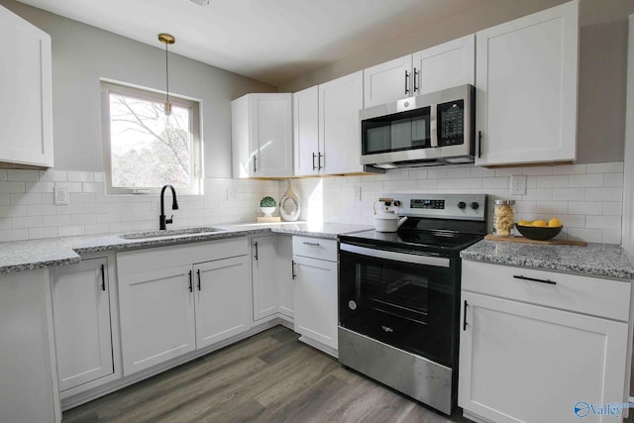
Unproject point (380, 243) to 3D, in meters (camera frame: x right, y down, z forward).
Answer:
(0.38, 0.19, 1.77)

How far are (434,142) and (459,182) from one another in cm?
47

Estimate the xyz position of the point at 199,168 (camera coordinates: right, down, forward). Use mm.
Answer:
(-1114, -404, 2852)

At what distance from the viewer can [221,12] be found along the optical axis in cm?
203

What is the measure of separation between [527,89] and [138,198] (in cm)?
272

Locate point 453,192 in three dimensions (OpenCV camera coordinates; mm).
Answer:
(966, -134, 2133)

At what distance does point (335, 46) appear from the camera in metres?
2.54

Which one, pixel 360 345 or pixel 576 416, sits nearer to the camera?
pixel 576 416

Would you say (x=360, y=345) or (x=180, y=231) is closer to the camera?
(x=360, y=345)

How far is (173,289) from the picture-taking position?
2.01 metres

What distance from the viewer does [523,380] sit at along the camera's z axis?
1.36m

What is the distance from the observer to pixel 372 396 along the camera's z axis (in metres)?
1.76

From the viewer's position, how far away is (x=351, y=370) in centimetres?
204

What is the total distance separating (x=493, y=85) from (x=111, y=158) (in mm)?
2681

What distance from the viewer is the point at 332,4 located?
1979mm

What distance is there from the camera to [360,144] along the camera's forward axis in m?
2.26

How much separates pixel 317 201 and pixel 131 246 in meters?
1.70

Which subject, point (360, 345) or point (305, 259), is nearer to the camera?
point (360, 345)

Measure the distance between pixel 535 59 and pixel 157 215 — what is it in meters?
2.77

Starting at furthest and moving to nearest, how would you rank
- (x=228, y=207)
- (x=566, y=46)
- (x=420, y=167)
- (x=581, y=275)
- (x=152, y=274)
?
1. (x=228, y=207)
2. (x=420, y=167)
3. (x=152, y=274)
4. (x=566, y=46)
5. (x=581, y=275)

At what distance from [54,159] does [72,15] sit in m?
0.99

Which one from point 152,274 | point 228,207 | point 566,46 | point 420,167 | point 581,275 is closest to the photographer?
point 581,275

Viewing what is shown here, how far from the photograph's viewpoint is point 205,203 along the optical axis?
2.84 meters
